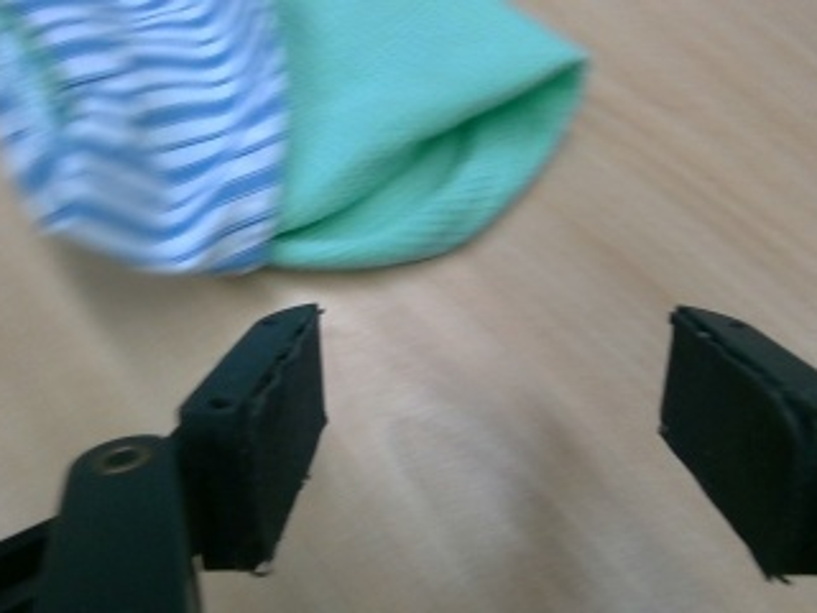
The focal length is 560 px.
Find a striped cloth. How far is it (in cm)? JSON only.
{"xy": [134, 85], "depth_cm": 14.4}
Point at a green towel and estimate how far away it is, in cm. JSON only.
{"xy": [437, 83], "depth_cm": 15.9}
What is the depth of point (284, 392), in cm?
7.7
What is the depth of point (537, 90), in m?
0.165
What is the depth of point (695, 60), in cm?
19.5
